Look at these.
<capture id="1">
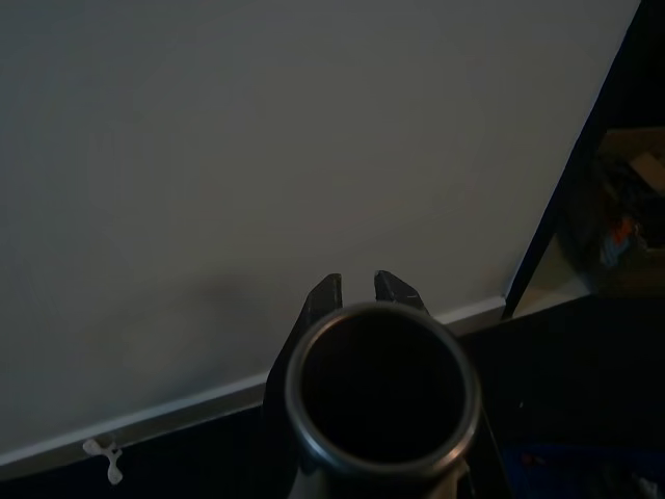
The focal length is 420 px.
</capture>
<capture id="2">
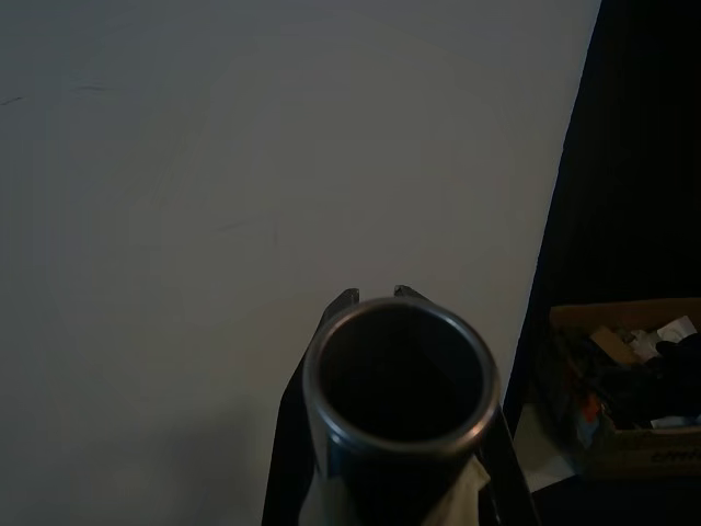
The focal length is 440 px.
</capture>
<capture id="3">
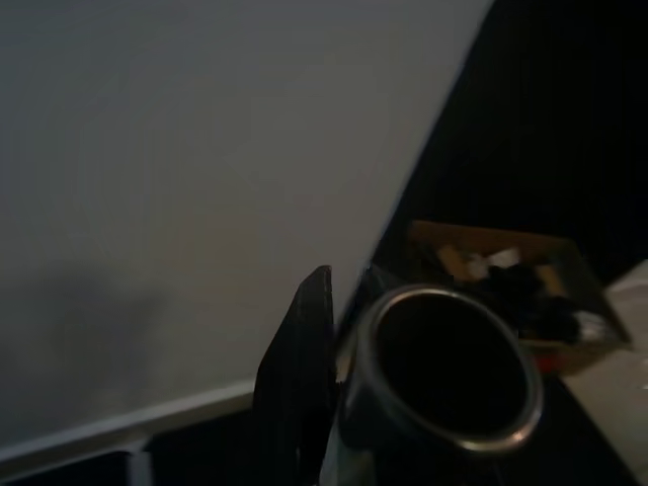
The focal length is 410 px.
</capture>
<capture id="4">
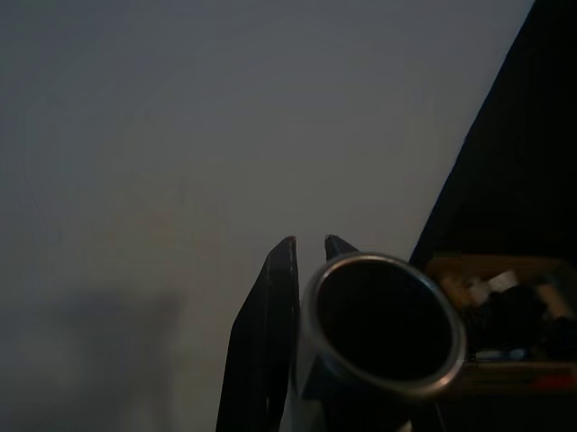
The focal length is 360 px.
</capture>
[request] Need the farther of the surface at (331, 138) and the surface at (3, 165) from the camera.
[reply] the surface at (331, 138)
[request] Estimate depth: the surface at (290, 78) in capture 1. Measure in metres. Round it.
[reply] 0.29 m
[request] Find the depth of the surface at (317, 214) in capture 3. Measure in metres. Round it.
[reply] 0.40 m
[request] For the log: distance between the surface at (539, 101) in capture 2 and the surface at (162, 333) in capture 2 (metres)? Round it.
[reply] 0.33 m
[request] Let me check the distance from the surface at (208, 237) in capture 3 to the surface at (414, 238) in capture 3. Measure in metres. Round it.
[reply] 0.57 m
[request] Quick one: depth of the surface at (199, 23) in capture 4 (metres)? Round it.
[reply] 0.21 m
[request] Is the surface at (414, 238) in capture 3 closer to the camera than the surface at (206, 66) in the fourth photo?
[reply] no
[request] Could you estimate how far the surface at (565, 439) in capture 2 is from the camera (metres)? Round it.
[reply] 0.83 m
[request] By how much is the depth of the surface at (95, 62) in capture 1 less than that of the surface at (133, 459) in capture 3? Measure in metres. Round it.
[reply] 0.36 m
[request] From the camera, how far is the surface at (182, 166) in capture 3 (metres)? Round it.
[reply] 0.30 m
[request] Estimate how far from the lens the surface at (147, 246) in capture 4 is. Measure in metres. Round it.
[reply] 0.30 m
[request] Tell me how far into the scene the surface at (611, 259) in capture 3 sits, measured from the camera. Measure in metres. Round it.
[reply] 0.92 m
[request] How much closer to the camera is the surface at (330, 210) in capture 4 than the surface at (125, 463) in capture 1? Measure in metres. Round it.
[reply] 0.41 m
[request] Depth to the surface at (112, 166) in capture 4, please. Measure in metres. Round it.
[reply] 0.24 m
